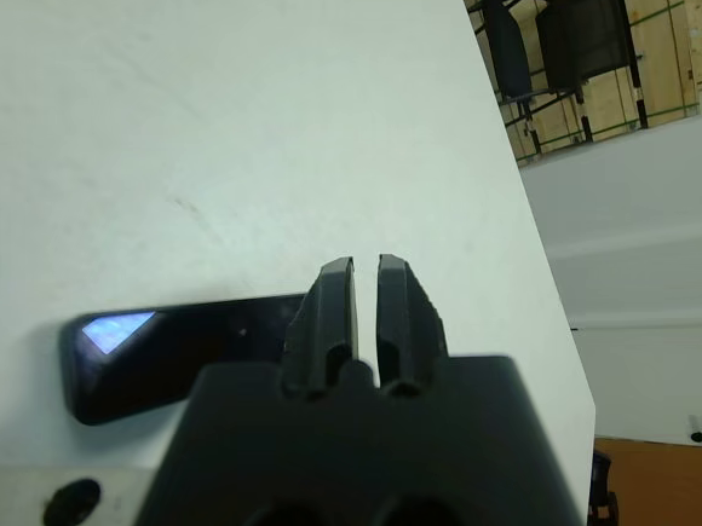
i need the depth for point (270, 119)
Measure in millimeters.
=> around 166 millimeters
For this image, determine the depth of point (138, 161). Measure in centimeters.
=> around 12.2 centimeters
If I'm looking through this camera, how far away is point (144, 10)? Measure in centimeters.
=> around 13.1 centimeters
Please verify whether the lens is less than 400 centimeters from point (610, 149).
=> yes
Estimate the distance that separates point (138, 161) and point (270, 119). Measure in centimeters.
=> around 6.3 centimeters
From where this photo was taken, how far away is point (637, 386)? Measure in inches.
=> around 76.3 inches
